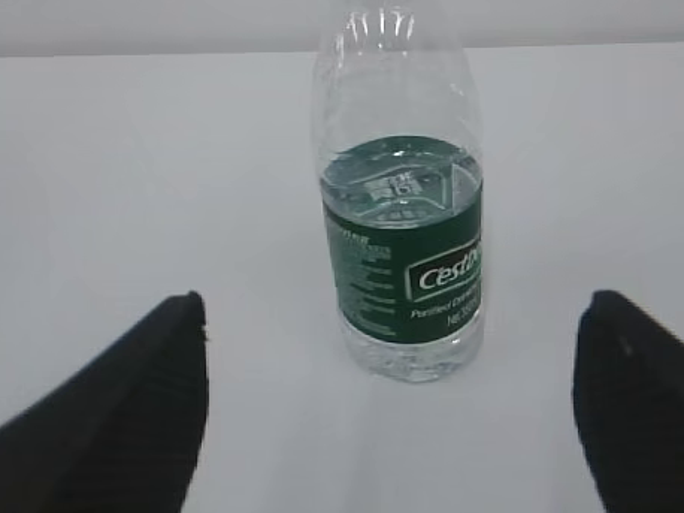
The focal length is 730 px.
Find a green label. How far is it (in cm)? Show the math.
Position in the image: (406, 281)
Edge pixels: (335, 279), (482, 263)
Size in the image = √((482 - 335)² + (279 - 263)²) = 148 px
Real size ≈ 5.4 cm
Depth = focal length · real size / size in the image = 730 · 5.4 / 148 = 26.6 cm
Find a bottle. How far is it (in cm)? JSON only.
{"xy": [396, 115], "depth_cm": 23.4}
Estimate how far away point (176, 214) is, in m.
0.39
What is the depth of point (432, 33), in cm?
51.3
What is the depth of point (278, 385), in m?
0.29
